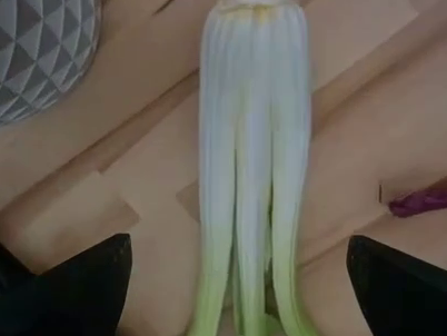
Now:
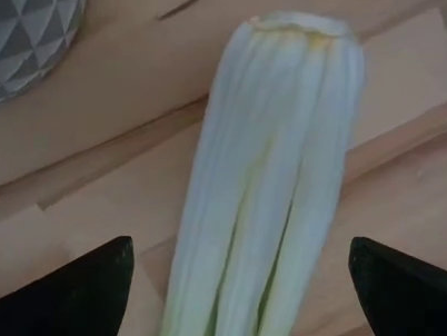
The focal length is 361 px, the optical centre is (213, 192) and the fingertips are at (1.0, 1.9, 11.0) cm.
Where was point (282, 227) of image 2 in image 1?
[270, 158]
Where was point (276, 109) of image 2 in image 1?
[243, 71]
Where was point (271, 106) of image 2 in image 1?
[239, 69]
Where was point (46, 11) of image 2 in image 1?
[76, 33]
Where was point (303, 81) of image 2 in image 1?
[257, 47]
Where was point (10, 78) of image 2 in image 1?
[62, 82]
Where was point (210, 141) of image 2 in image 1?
[205, 107]
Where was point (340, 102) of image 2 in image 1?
[290, 55]
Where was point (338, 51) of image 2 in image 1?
[280, 16]
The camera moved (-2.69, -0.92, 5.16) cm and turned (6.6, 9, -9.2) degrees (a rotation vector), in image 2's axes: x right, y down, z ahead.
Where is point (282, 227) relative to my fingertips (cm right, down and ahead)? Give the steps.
In image 1: (270, 158)
Lens distortion: small
Corrected for the turn = (270, 158) rotated by (-6.6, -9, 9.2) degrees = (214, 205)
Parallax in x = 214 − 282 = -68 px
Pixels from centre = 214 − 213 = 1 px
Depth = (focal length × move right − pixels from centre × move ahead) ÷ parallax = (361 × (-2.69) − 1 × 5.16) ÷ (-68) = (-971.09 − 5.16) ÷ (-68) = -976.25 ÷ (-68) = 14.4 cm
Right of the camera = (x − centre x) × depth ÷ focal length = (282 − 213) × 14.4 ÷ 361 = 2.8 cm
Down from the camera = (y − centre y) × depth ÷ focal length = (227 − 192) × 14.4 ÷ 361 = 1.4 cm
Offset = (right, down, depth) − fingertips = (2.8, 1.4, 14.4) − (1.0, 1.9, 11.0) = (1.8, -0.5, 3.4) cm
Is that point where the fingertips would close? no
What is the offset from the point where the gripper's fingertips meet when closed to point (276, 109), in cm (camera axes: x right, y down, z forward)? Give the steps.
In image 1: (243, 71)
Lens distortion: small
Corrected for the turn = (243, 71) rotated by (-6.6, -9, 9.2) degrees = (201, 118)
Parallax in x = 201 − 276 = -75 px
Pixels from centre = 201 − 213 = -12 px
Depth = (focal length × move right − pixels from centre × move ahead) ÷ parallax = (361 × (-2.69) − (-12) × 5.16) ÷ (-75) = (-971.09 − (-61.92)) ÷ (-75) = -909.17 ÷ (-75) = 12.1 cm
Right of the camera = (x − centre x) × depth ÷ focal length = (276 − 213) × 12.1 ÷ 361 = 2.1 cm
Down from the camera = (y − centre y) × depth ÷ focal length = (109 − 192) × 12.1 ÷ 361 = -2.8 cm
Offset = (right, down, depth) − fingertips = (2.1, -2.8, 12.1) − (1.0, 1.9, 11.0) = (1.1, -4.7, 1.1) cm
Is that point where the fingertips would close? no
